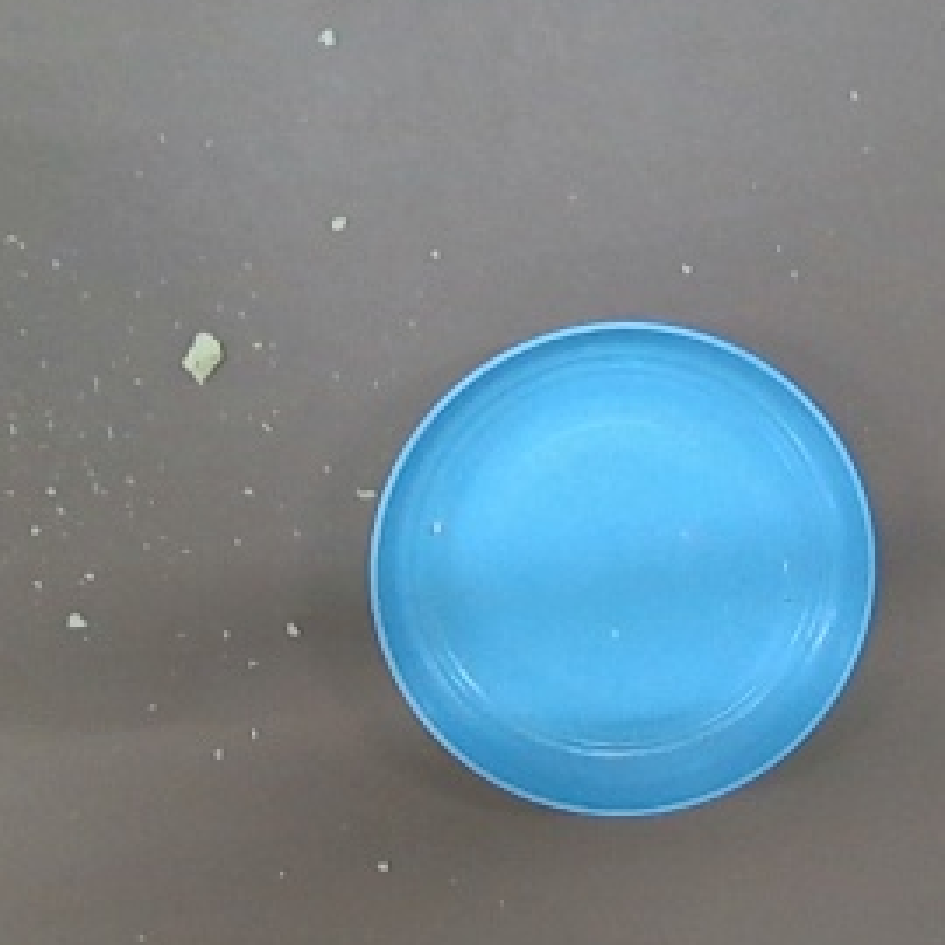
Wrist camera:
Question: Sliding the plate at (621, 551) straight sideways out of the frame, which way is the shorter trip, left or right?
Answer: right

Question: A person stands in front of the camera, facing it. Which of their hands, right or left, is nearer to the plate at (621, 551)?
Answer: left

